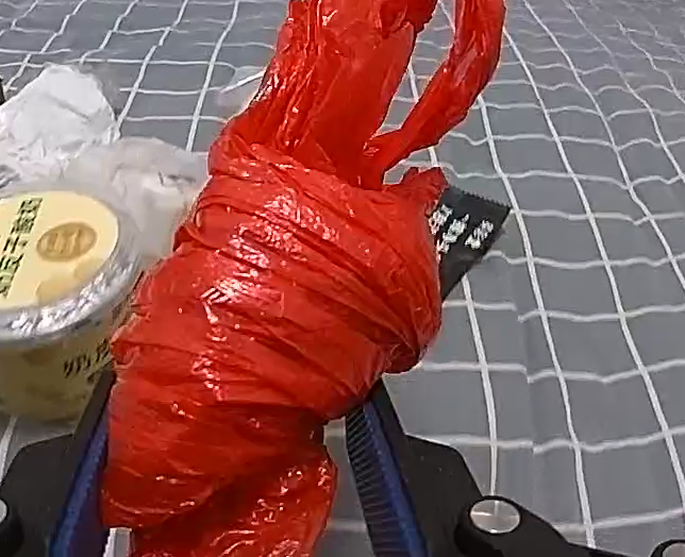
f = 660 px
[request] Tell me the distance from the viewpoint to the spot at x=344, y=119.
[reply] 112 millimetres
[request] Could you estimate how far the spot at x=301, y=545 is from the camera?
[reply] 99 millimetres
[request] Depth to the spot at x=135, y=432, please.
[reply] 90 millimetres
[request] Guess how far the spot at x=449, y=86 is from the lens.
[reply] 114 millimetres
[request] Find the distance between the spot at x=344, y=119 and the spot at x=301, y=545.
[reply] 72 millimetres
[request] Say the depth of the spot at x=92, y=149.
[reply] 313 millimetres
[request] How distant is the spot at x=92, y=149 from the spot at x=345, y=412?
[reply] 260 millimetres
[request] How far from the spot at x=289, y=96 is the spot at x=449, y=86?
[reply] 29 millimetres
